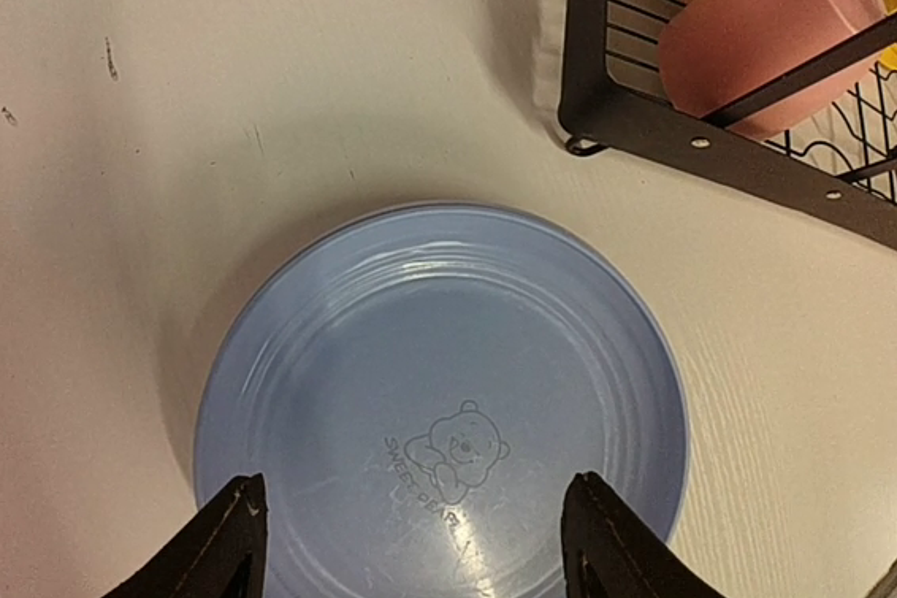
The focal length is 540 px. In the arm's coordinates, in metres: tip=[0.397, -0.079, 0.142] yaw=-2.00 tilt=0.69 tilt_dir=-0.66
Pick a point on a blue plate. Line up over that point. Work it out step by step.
Blue plate: pixel (439, 413)
Spot straight below the gripper: (363, 427)
Offset right in the image ≈ 0.031 m
Offset up in the image ≈ 0.005 m
Image right, in the arm's axes = (cos(yaw), sin(yaw)) = (cos(-2.00), sin(-2.00)) = (-0.416, -0.909)
Image up, in the arm's axes = (-sin(yaw), cos(yaw)) = (0.909, -0.416)
Move = offset right × image right + offset up × image up = 0.031 × (-0.416, -0.909) + 0.005 × (0.909, -0.416) = (-0.008, -0.030) m
Goal = tip + move = (0.397, -0.079) + (-0.008, -0.030) = (0.389, -0.109) m
Distance to move = √((-0.008)² + (-0.030)²) = 0.031 m
Lined up before the move (within 0.02 m)? 0.031 ≥ 0.02, so no
